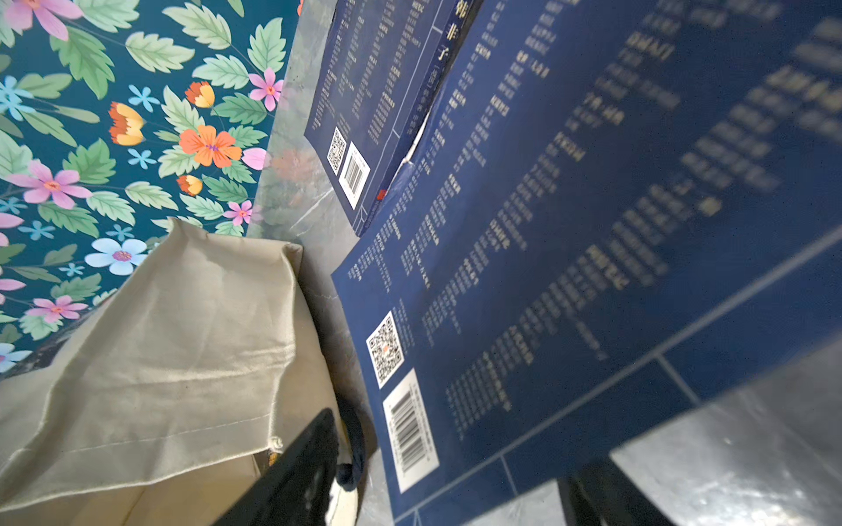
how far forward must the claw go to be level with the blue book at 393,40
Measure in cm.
12.4 cm
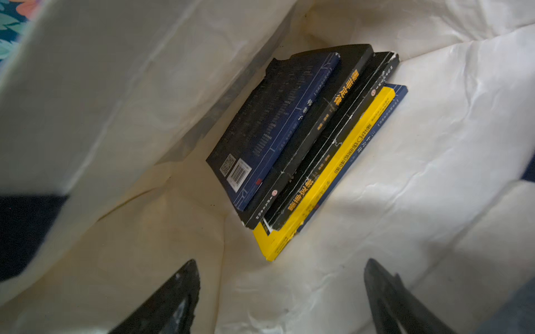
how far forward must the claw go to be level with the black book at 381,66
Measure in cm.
13.6 cm
